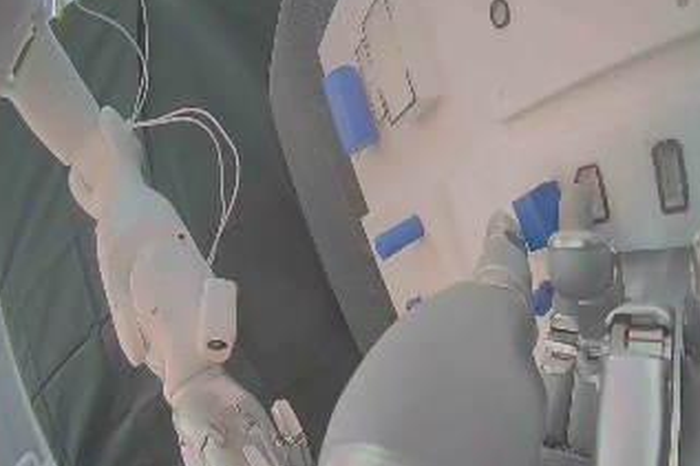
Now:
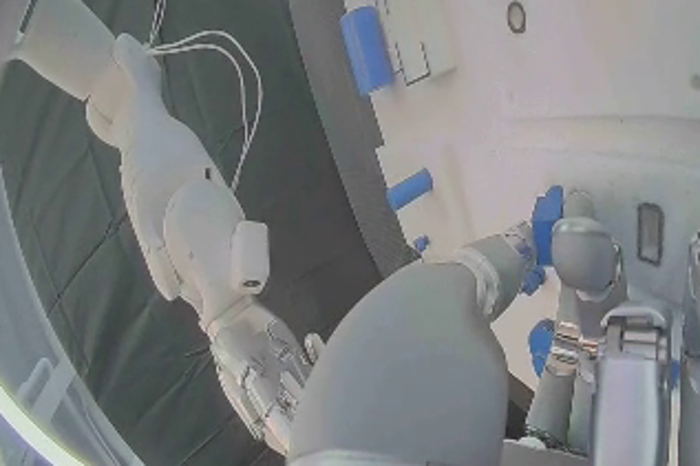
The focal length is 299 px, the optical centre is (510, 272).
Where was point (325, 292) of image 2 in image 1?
[317, 402]
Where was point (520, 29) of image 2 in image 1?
[504, 23]
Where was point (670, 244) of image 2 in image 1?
[693, 176]
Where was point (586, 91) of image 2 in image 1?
[578, 55]
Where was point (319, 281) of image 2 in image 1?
[309, 391]
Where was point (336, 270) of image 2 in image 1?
[327, 378]
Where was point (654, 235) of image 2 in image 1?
[675, 175]
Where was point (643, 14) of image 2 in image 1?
out of view
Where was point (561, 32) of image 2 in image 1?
[547, 8]
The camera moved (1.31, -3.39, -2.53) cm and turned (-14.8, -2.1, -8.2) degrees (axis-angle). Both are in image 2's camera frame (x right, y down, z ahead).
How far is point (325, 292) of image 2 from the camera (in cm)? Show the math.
Same point in image 1: (317, 402)
Lens distortion: too large to triangulate
Estimated depth ≈ 104.3 cm
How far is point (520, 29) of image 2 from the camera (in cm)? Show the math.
Same point in image 1: (504, 23)
Lens distortion: too large to triangulate
Estimated depth ≈ 12.3 cm
